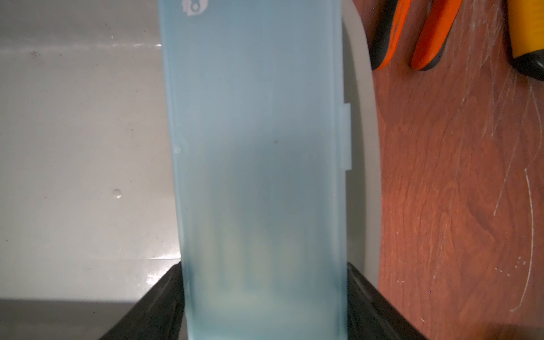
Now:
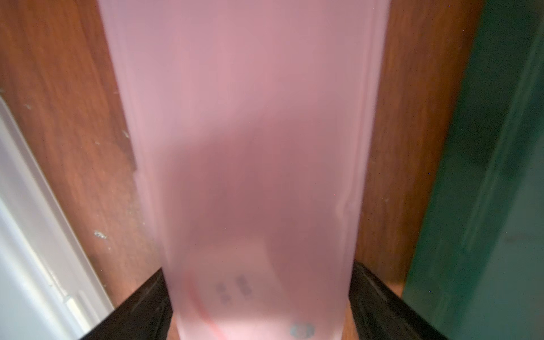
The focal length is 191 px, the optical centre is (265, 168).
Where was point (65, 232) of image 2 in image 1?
out of view
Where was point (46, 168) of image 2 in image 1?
out of view
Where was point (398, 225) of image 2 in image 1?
out of view
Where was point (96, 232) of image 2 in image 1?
out of view
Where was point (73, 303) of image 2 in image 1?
out of view
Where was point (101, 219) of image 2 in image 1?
out of view
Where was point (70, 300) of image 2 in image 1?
out of view
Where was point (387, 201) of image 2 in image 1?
out of view
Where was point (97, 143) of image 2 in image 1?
out of view
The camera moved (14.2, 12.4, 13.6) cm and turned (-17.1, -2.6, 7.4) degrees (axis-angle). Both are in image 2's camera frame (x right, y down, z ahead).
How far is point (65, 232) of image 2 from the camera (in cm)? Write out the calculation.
Same point in image 1: out of view, so can't triangulate
Depth by eye ~ 8.9 cm
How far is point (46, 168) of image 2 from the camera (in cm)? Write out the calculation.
Same point in image 1: out of view, so can't triangulate
Depth by eye ~ 8.1 cm
